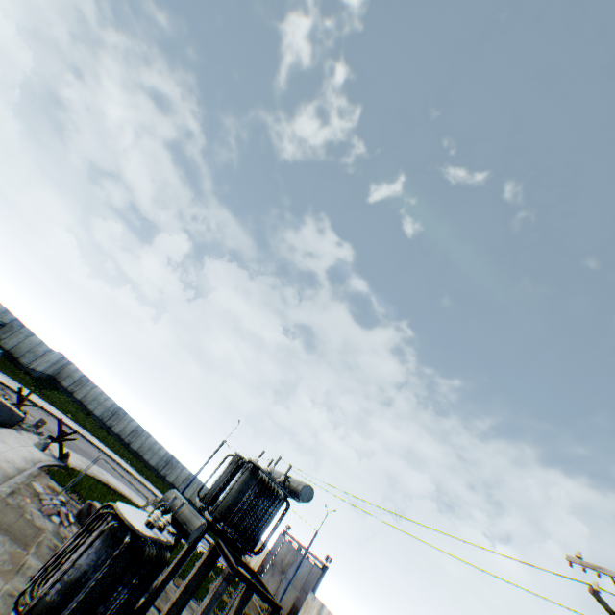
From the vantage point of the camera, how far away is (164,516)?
391 inches

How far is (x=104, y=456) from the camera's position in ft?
102

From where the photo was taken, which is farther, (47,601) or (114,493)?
(114,493)

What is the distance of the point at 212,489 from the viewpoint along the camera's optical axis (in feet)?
51.5

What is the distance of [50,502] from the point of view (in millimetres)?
13961

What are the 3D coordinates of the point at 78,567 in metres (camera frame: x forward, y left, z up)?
(7.86, 5.85, -6.64)

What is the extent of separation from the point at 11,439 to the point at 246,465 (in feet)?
42.3

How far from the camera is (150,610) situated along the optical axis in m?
12.8

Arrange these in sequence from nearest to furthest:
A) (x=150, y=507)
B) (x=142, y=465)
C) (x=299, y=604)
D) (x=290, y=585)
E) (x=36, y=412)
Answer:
1. (x=36, y=412)
2. (x=150, y=507)
3. (x=299, y=604)
4. (x=290, y=585)
5. (x=142, y=465)

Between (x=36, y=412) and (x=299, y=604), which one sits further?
(x=299, y=604)

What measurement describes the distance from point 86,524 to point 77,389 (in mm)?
46206

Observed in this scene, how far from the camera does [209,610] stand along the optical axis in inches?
364

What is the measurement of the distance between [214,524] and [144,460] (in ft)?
136

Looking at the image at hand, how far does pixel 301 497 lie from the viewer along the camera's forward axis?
14805 millimetres

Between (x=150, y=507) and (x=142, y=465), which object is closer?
(x=150, y=507)

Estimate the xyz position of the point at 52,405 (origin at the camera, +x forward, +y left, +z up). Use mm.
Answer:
(31016, 25733, -9935)

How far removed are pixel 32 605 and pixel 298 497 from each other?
10.0 metres

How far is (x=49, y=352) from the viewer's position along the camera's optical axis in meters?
35.5

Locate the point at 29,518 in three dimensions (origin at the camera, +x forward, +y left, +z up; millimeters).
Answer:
(11609, 10503, -7963)

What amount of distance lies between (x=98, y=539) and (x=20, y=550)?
4.16 meters

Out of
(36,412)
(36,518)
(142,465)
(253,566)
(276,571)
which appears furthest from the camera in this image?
(142,465)

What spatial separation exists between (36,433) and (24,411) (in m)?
1.73

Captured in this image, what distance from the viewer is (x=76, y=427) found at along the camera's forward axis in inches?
1240
